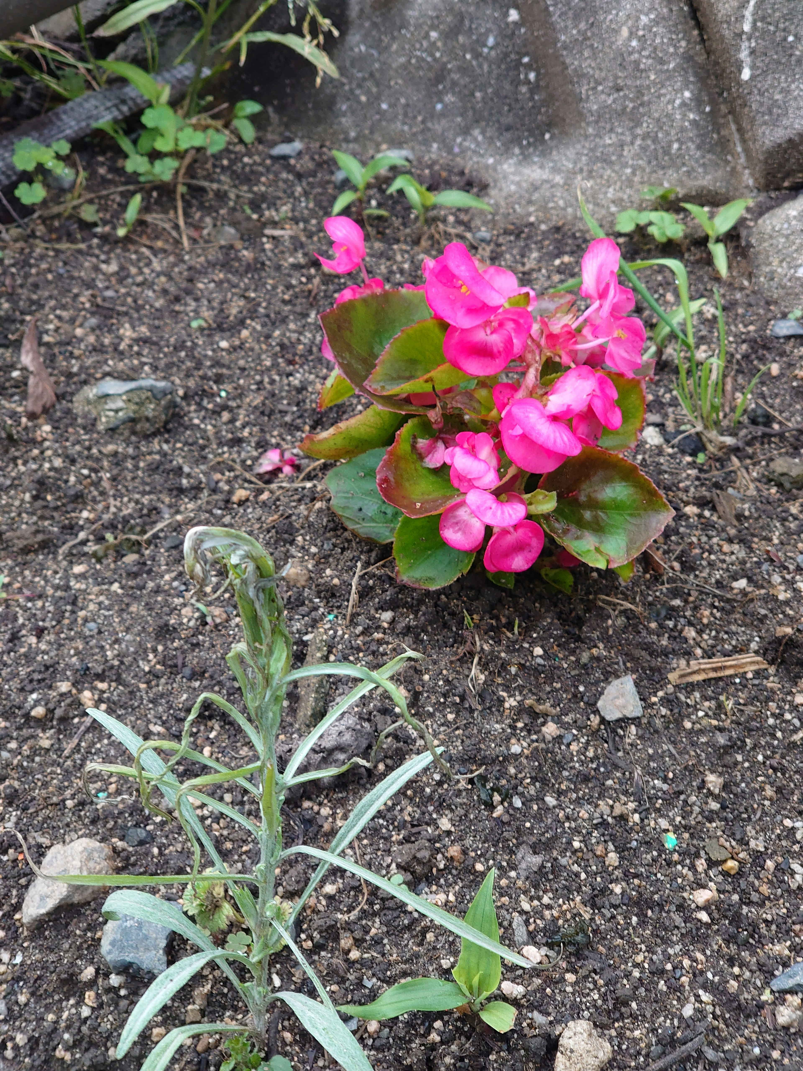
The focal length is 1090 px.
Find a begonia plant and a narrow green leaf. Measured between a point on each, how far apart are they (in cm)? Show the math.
Begonia plant: pixel (487, 416), depth ~ 54.7 cm
Narrow green leaf: pixel (414, 903), depth ~ 38.8 cm
Difference across the image ~ 19.4 cm
Depth difference = 54.7 - 38.8 = 15.9 cm
Total distance = sqrt(difference across the image**2 + depth difference**2) = sqrt(19.4**2 + 15.9**2) = 25.1 cm
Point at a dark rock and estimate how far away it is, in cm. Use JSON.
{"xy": [135, 946], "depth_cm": 48.6}
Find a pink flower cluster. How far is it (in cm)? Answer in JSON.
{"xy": [522, 403], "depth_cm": 49.9}
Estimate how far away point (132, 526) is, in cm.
65.6
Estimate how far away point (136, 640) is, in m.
0.60
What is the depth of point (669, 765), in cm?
55.7
